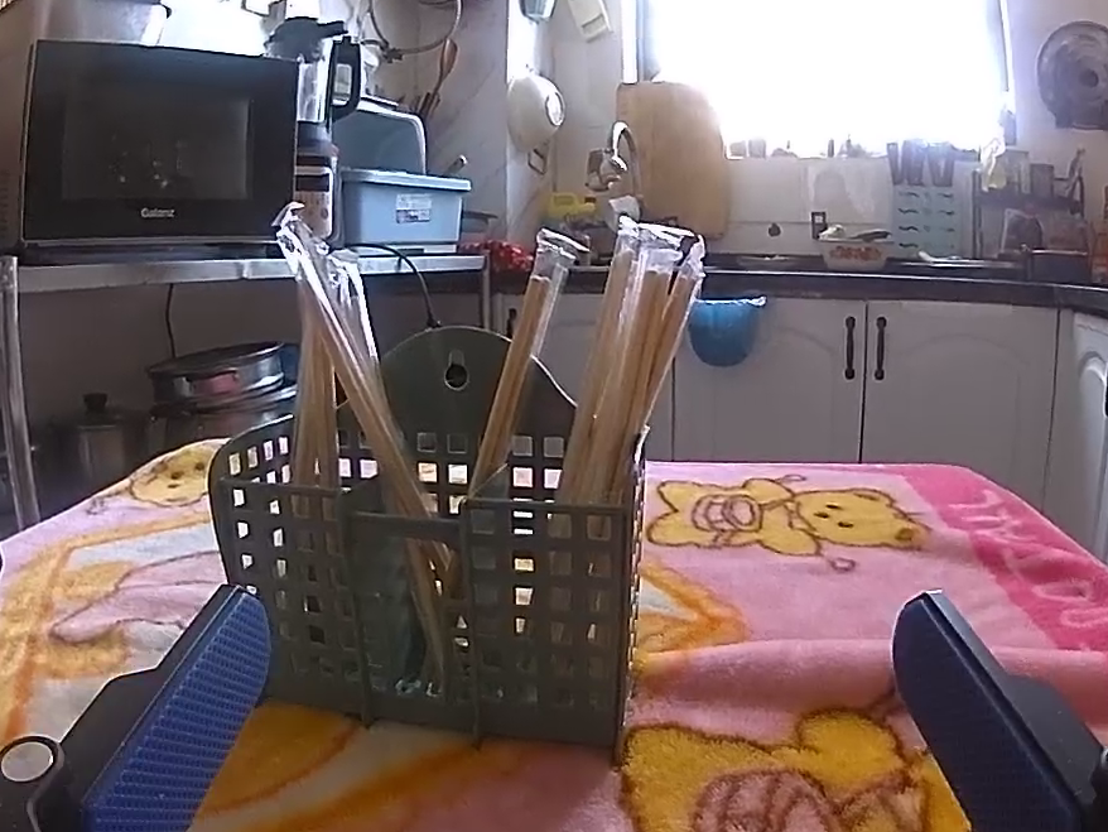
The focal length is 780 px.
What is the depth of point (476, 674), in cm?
29.0
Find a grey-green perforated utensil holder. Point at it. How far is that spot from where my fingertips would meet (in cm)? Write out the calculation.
Where the fingertips would meet: at (587, 599), depth ≈ 12.9 cm
Grey-green perforated utensil holder: at (542, 616), depth ≈ 28.2 cm
Ahead = object depth − fingertip depth = 28.2 − 12.9 = 15.3 cm
Right of the fingertips ≈ -1.6 cm
Down from the fingertips ≈ 5.0 cm
Total distance = √(ahead² + right² + down²) = √(15.3² + (-1.6)² + 5.0²) = 16.2 cm
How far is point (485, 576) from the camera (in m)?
0.281
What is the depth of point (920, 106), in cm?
196.1
